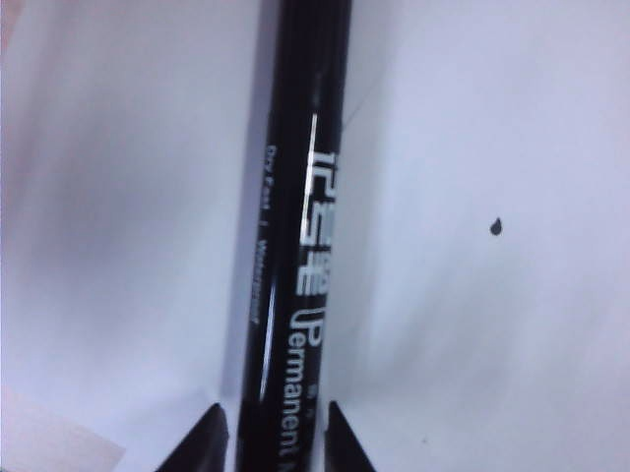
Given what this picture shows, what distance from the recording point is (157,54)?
0.107 metres

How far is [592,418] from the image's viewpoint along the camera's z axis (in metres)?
0.103

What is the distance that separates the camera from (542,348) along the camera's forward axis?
4.07 inches

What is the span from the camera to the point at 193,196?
0.108 m

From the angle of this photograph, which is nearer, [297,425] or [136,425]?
[297,425]

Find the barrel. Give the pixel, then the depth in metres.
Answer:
(273,440), 0.092 metres

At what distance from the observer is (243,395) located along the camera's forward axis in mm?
95

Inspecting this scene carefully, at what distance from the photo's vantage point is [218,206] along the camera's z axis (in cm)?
10.8

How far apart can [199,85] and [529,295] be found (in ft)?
0.298

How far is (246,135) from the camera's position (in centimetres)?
10.6

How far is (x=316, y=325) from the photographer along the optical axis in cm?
9.4

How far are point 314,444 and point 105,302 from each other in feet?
0.201

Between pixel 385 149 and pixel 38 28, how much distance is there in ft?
0.292

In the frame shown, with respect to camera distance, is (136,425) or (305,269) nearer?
(305,269)

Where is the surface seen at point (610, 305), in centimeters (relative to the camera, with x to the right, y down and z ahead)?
(6.5, 1.6, 10.1)

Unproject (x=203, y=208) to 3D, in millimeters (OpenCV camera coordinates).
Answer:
(-28, -6, 108)
